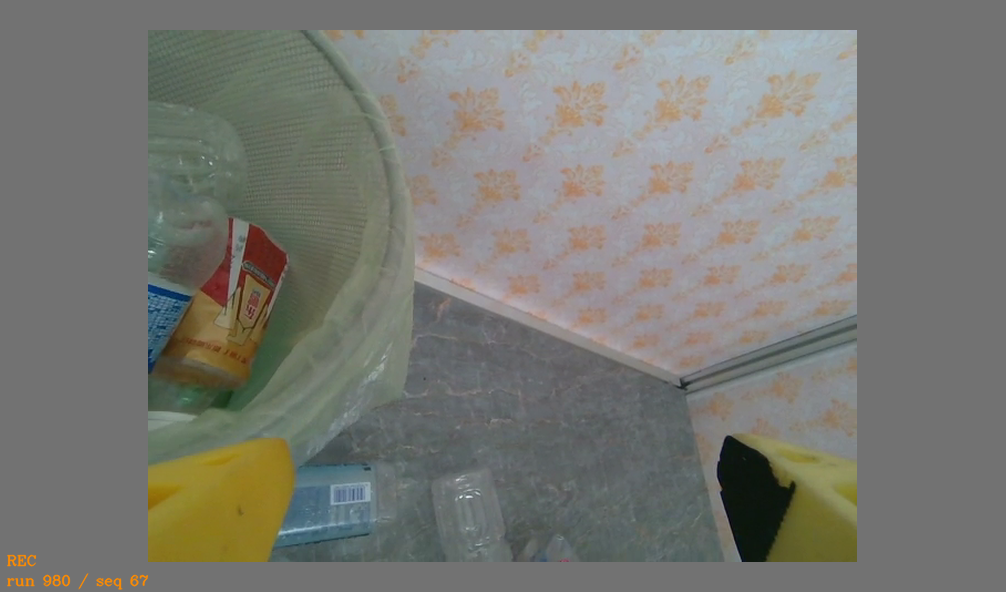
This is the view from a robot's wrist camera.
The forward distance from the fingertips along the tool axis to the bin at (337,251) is 0.163 m.
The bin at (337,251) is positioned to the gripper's left.
